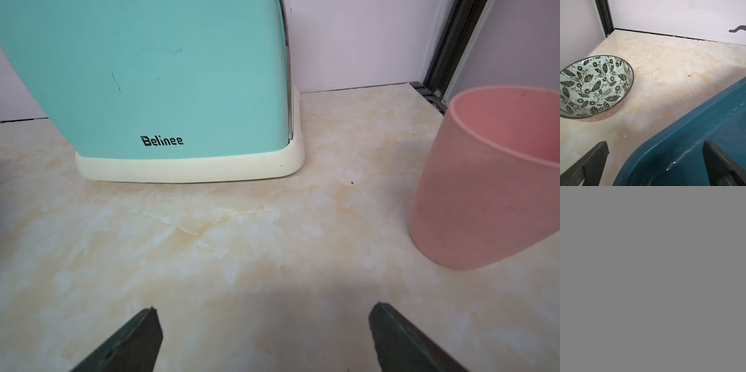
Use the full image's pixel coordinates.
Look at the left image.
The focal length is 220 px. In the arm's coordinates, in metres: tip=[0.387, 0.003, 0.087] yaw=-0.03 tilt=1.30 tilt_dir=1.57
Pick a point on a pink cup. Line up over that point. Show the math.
Pink cup: at (494, 180)
Where the gripper would land: (277, 368)
Error right in the picture ≈ 0.118 m
Error up in the picture ≈ 0.055 m
Picture right, in the arm's axes = (cos(yaw), sin(yaw)) = (cos(-0.03), sin(-0.03)) = (1.000, -0.030)
Picture up, in the arm's axes = (-sin(yaw), cos(yaw)) = (0.030, 1.000)
Move = error right × picture right + error up × picture up = 0.118 × (1.000, -0.030) + 0.055 × (0.030, 1.000) = (0.120, 0.051) m
New position = tip + move = (0.387, 0.003) + (0.120, 0.051) = (0.507, 0.054) m
Distance to move = √(0.120² + 0.051²) = 0.130 m
Lined up to begin with (within 0.02 m)? 0.130 ≥ 0.02, so no
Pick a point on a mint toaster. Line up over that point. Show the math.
Mint toaster: at (147, 86)
Where the gripper would land: (277, 368)
Error right in the picture ≈ -0.102 m
Error up in the picture ≈ 0.166 m
Picture right, in the arm's axes = (cos(yaw), sin(yaw)) = (cos(-0.03), sin(-0.03)) = (1.000, -0.030)
Picture up, in the arm's axes = (-sin(yaw), cos(yaw)) = (0.030, 1.000)
Move = error right × picture right + error up × picture up = -0.102 × (1.000, -0.030) + 0.166 × (0.030, 1.000) = (-0.097, 0.169) m
New position = tip + move = (0.387, 0.003) + (-0.097, 0.169) = (0.290, 0.172) m
Distance to move = √((-0.097)² + 0.169²) = 0.195 m
Lined up to begin with (within 0.02 m)? 0.195 ≥ 0.02, so no
